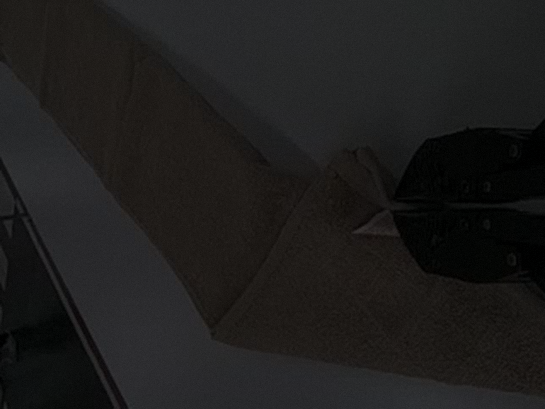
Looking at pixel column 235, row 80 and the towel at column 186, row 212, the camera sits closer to pixel column 235, row 80.
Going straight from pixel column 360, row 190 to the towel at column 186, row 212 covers 16 cm.
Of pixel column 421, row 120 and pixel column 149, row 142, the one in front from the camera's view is pixel column 421, row 120.
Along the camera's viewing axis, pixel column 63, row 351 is 294 cm out.
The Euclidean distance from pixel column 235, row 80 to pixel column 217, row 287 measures 16 cm.
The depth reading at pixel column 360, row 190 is 21 cm.
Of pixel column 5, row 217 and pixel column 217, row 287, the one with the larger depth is pixel column 5, row 217.
